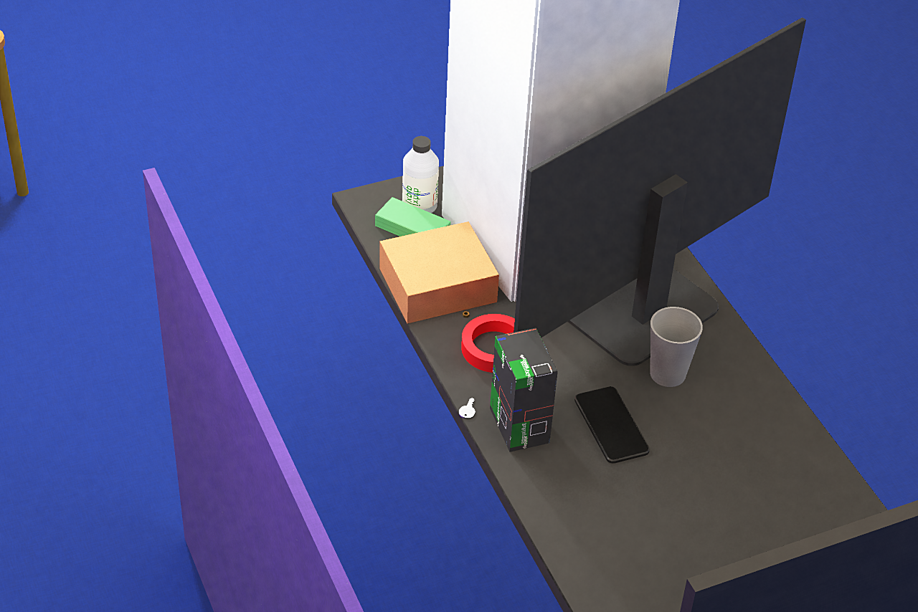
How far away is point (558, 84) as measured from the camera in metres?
2.571

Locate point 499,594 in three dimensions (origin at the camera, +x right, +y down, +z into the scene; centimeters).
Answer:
(8.0, 56.8, 344.4)

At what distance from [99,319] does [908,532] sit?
231.3cm

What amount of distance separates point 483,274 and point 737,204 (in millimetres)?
437

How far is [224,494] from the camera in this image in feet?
9.545

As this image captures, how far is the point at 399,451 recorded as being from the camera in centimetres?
370.1

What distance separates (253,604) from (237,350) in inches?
22.12

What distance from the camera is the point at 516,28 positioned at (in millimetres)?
2522

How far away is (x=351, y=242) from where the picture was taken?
4.164 metres

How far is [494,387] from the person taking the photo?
2630 mm

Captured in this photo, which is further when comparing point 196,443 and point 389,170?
point 389,170

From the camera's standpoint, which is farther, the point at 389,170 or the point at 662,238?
the point at 389,170

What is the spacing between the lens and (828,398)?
3.859m

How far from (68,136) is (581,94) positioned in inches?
84.52

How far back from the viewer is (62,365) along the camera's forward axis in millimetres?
3840

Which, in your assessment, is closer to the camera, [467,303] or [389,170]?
[467,303]

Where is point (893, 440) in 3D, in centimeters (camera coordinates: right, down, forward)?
(93.9, 29.0, 377.6)

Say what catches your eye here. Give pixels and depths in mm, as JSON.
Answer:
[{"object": "cup", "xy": [673, 344], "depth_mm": 2647}, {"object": "block", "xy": [407, 218], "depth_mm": 2947}]
